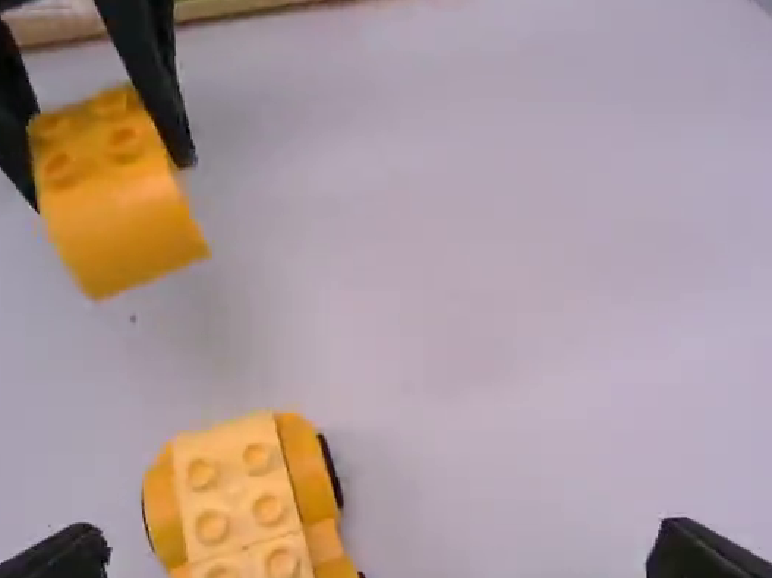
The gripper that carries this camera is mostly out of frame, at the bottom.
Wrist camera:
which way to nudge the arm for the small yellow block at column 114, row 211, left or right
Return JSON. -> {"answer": "left"}
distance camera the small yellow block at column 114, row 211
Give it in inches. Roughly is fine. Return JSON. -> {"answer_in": 5}
